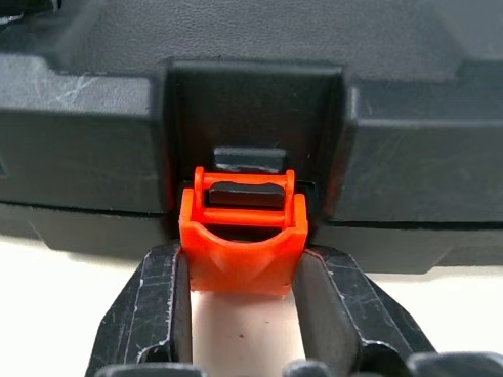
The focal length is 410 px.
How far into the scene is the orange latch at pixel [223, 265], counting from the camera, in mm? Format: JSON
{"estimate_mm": 97}

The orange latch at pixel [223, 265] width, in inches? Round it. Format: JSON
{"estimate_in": 1}

